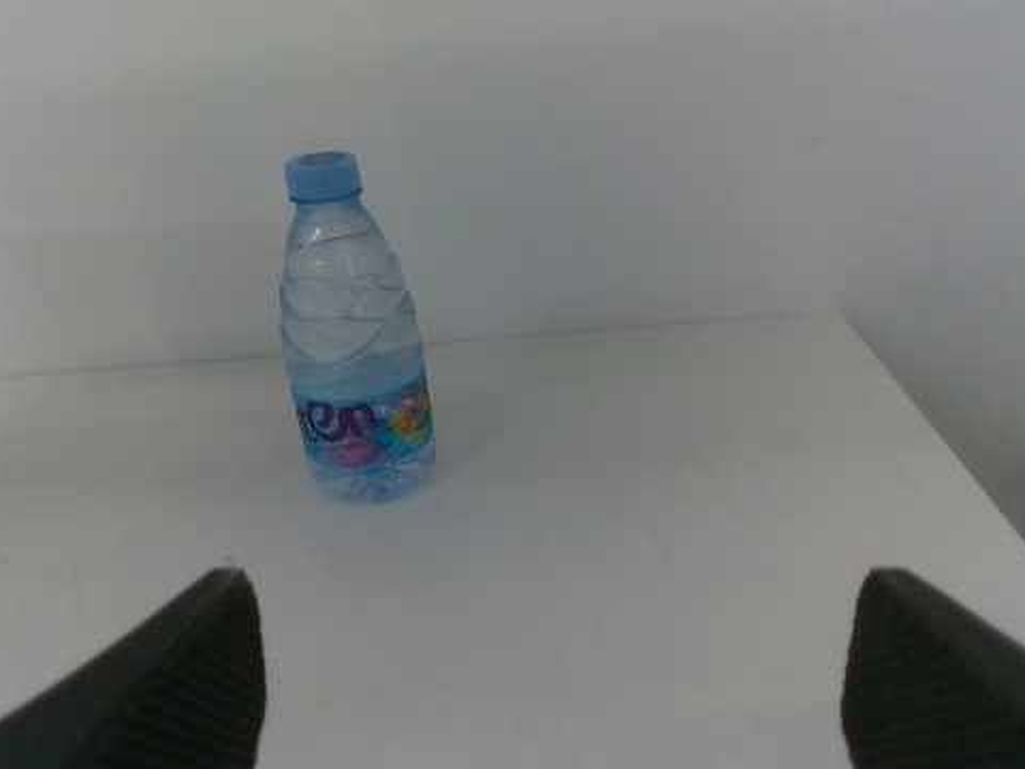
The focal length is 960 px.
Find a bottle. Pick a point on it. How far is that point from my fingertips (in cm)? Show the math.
Where the fingertips would meet: pixel (557, 641), depth ≈ 11.9 cm
Bottle: pixel (349, 323), depth ≈ 43.9 cm
Ahead = object depth - fingertip depth = 43.9 - 11.9 = 32.0 cm
Right of the fingertips ≈ -7.7 cm
Down from the fingertips ≈ -5.9 cm
Distance = sqrt(ahead^2 + right^2 + down^2) = sqrt(32.0^2 + (-7.7)^2 + (-5.9)^2) = 33.4 cm
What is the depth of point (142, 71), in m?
0.572
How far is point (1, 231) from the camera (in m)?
0.615
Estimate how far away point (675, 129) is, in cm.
59.3
